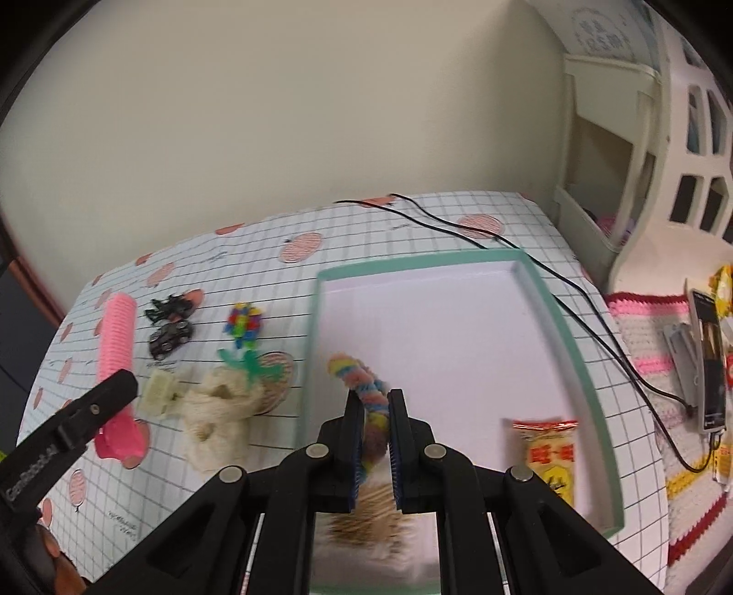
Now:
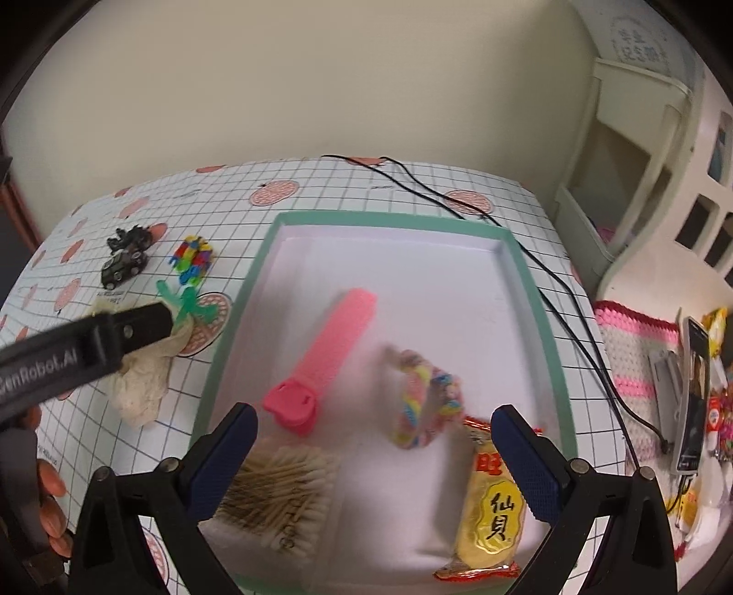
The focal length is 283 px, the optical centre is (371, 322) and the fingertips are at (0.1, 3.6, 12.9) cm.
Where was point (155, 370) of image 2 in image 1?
[239, 431]
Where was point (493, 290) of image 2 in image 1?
[517, 307]
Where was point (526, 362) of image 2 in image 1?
[555, 365]
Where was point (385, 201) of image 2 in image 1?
[406, 240]
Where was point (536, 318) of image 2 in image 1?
[557, 325]
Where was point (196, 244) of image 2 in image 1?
[246, 310]
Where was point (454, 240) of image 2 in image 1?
[476, 268]
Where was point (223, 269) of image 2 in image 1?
[276, 329]
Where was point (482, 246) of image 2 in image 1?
[501, 269]
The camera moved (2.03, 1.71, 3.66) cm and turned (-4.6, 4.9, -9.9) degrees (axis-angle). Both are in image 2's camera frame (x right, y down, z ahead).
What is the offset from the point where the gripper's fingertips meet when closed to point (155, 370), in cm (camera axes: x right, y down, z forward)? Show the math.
In image 1: (239, 431)
Lens distortion: too large to triangulate
Depth by eye ≈ 16.2 cm
Right of the camera ≈ -16.0 cm
Down from the camera ≈ 3.6 cm
From the fingertips = (right, down, depth) - fingertips = (-16.0, 3.6, 16.2) - (0.1, 3.6, 12.9) = (-16.1, 0.0, 3.3) cm
Between the fingers? no
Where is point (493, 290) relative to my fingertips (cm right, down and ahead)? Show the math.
In image 1: (517, 307)
Lens distortion: too large to triangulate
Depth by eye ≈ 23.8 cm
Right of the camera ≈ 11.1 cm
Down from the camera ≈ -2.9 cm
From the fingertips = (right, down, depth) - fingertips = (11.1, -2.9, 23.8) - (0.1, 3.6, 12.9) = (11.0, -6.5, 10.9) cm
Between the fingers? no
